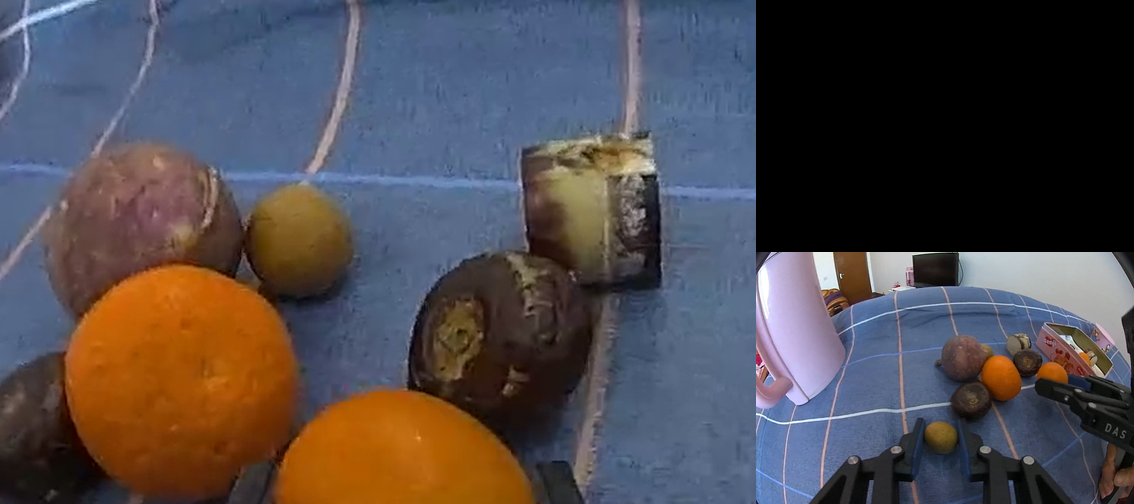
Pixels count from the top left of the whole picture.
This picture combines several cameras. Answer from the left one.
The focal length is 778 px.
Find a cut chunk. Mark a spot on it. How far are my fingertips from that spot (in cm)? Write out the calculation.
Where the fingertips would meet: at (405, 495), depth: about 12.9 cm
Cut chunk: at (593, 209), depth: about 15.5 cm
Ahead = object depth - fingertip depth = 15.5 - 12.9 = 2.6 cm
Right of the fingertips: about 3.9 cm
Down from the fingertips: about -5.1 cm
Distance = sqrt(ahead^2 + right^2 + down^2) = sqrt(2.6^2 + 3.9^2 + (-5.1)^2) = 6.9 cm
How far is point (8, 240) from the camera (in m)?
0.236
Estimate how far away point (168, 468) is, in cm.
13.6
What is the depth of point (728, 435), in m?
0.140
